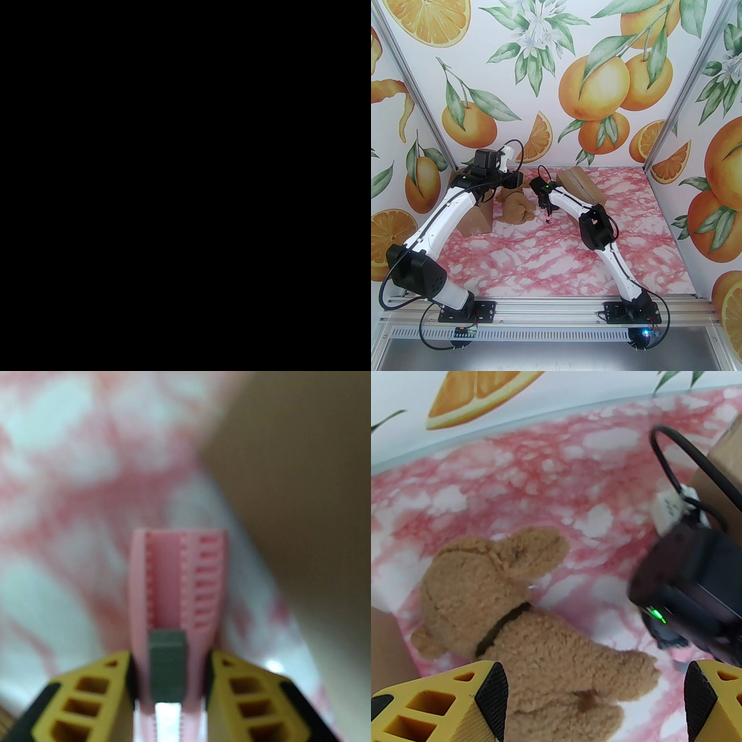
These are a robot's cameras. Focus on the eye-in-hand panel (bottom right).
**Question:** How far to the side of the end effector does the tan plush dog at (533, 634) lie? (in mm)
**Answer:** Left 37 millimetres.

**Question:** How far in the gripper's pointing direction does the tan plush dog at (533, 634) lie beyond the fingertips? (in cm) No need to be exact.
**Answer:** 12 centimetres.

